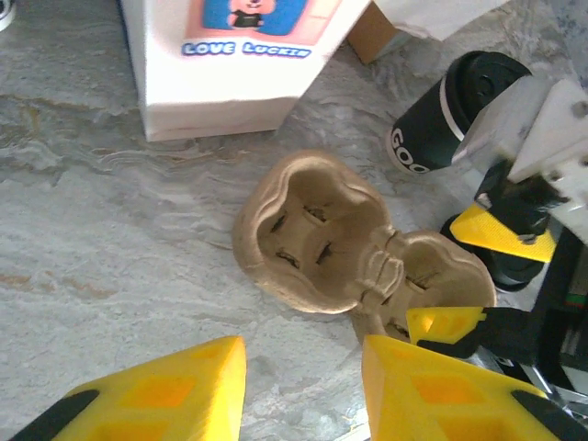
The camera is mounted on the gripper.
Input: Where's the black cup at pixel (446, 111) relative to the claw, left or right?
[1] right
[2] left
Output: [1]
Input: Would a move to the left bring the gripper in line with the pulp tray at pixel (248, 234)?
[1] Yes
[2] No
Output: [1]
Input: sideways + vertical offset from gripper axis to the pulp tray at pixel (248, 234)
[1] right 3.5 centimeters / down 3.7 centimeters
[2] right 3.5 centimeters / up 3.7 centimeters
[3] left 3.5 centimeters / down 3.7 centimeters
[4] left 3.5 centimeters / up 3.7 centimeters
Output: [3]
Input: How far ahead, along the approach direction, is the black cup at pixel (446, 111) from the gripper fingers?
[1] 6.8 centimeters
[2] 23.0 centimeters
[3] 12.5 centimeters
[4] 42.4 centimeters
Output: [2]
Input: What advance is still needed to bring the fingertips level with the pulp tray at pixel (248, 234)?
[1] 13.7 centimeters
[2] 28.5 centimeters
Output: [1]
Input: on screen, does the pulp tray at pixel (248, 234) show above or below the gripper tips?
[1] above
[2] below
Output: [1]
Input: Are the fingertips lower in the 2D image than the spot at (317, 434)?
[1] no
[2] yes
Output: [1]
